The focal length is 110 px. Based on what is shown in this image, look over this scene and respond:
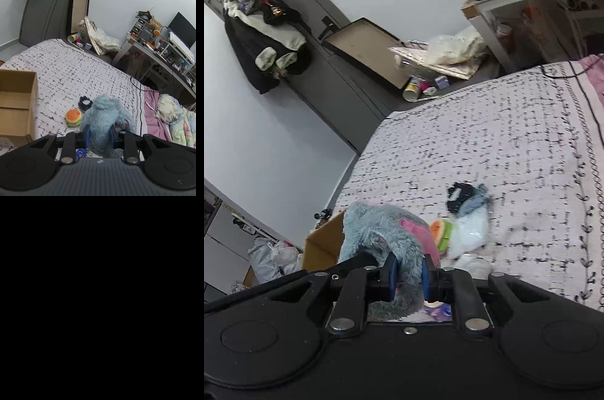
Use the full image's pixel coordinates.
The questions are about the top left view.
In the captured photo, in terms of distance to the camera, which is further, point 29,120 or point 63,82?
point 63,82

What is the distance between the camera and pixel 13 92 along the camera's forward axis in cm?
31.3

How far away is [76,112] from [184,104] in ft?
4.092

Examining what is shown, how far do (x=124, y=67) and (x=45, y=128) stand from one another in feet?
3.106

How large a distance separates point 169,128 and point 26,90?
77.7 cm

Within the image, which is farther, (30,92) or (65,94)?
(65,94)

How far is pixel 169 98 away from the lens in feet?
2.102

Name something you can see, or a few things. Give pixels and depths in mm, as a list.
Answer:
- bed [65,72]: 494 mm

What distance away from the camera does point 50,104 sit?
0.354m

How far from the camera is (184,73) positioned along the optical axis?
90.1cm

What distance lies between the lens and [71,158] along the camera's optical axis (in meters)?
0.061

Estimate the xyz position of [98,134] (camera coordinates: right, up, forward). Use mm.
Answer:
(0, -45, 133)

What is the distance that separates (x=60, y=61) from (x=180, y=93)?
1.416 m

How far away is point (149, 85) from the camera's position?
1.111 m

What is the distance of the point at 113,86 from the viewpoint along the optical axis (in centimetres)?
57.0

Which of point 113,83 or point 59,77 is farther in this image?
point 113,83

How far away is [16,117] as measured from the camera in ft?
0.886

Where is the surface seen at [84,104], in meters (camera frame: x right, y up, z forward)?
(-0.046, -0.023, 0.388)
